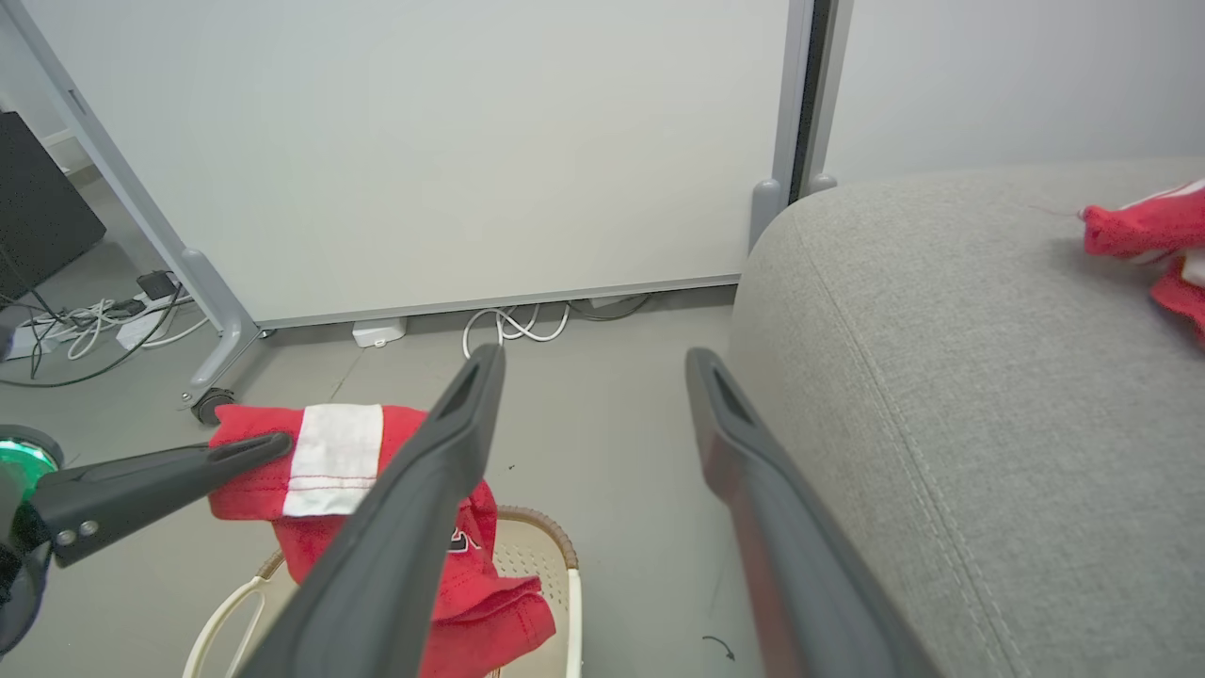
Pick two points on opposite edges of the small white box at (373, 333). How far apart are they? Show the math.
Actual size ≈ 9.7 cm
Opposite edges: (353, 335), (405, 330)
Size in pixels = √((405 - 353)² + (335 - 330)²) = 52 px
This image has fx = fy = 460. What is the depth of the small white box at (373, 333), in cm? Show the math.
Depth = focal length × actual size / size in pixels = 460 × 9.7 / 52 = 85.8 cm
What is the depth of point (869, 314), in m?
0.274
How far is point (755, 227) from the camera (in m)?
0.716
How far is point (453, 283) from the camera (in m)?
0.797
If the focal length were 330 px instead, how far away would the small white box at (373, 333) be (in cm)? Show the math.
Depth = focal length × actual size / size in pixels = 330 × 9.7 / 52 = 61.6 cm
